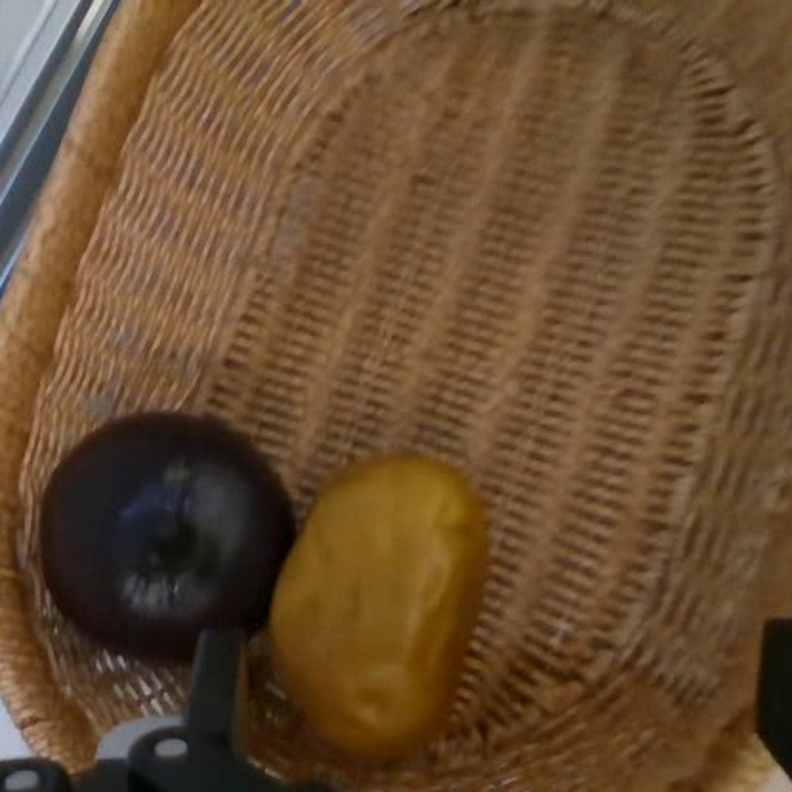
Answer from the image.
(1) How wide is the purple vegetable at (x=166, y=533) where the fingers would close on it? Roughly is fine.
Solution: 8 centimeters
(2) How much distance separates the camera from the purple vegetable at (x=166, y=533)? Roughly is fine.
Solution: 34 centimeters
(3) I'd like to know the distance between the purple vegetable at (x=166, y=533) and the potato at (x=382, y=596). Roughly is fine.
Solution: 7 centimeters
